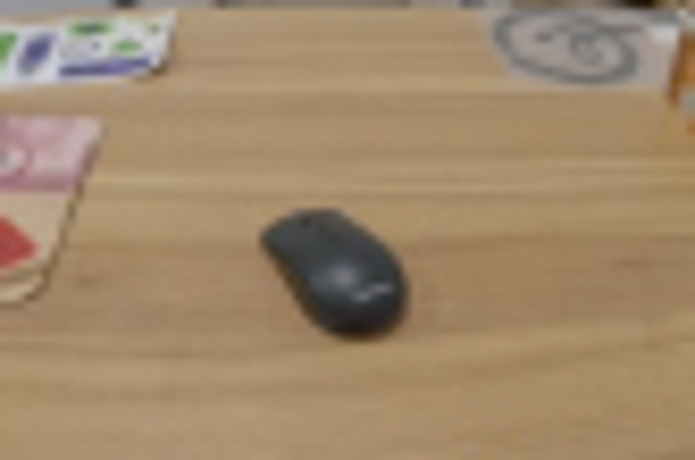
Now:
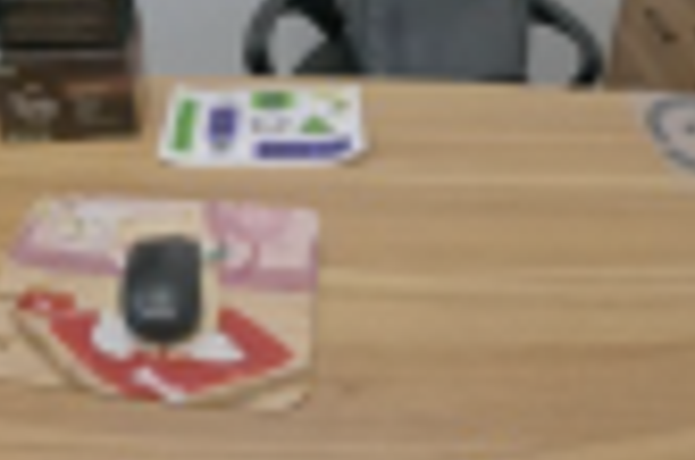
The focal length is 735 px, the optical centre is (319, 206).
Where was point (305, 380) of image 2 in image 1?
[43, 273]
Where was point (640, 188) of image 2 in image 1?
[470, 90]
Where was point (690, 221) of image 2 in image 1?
[525, 120]
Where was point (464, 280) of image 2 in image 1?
[241, 177]
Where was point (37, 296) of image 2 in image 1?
out of view
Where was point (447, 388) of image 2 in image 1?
[195, 282]
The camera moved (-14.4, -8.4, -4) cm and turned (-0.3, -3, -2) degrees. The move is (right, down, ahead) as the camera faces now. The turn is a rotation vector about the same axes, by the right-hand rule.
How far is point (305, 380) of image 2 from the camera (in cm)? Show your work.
Match in image 1: (43, 273)
Lens distortion: too large to triangulate
Depth by eye ≈ 49.5 cm
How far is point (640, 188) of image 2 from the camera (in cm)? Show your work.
Match in image 1: (470, 90)
Lens distortion: too large to triangulate
Depth by eye ≈ 67.4 cm
